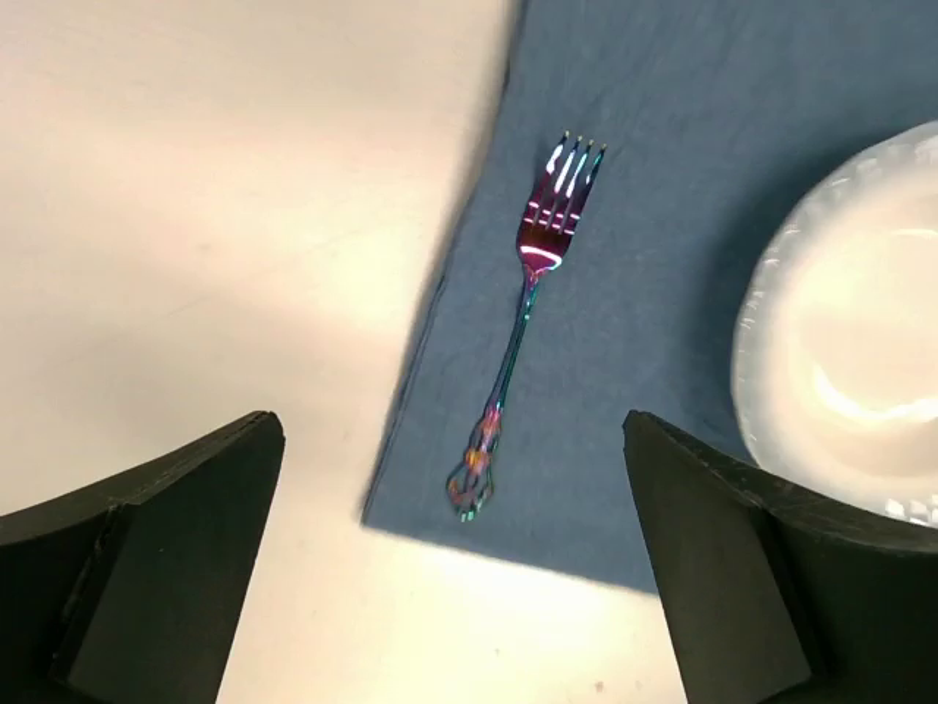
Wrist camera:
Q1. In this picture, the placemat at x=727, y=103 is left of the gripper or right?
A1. right

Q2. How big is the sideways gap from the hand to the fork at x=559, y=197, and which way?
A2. 4.9 centimeters right

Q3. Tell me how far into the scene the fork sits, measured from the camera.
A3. approx. 28.2 centimeters

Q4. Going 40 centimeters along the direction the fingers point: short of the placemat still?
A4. no

